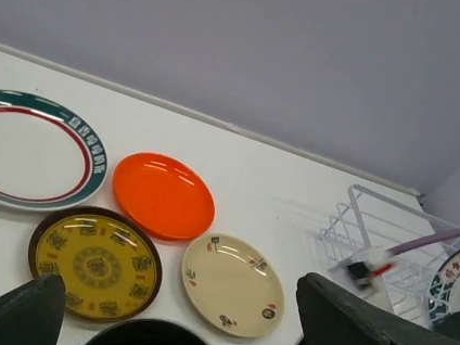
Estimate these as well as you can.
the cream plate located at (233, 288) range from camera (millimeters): 557
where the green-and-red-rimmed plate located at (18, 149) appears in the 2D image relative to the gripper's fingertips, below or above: above
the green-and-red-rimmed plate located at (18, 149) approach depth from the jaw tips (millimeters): 330
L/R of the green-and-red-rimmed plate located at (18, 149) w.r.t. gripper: left
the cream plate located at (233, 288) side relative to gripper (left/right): right
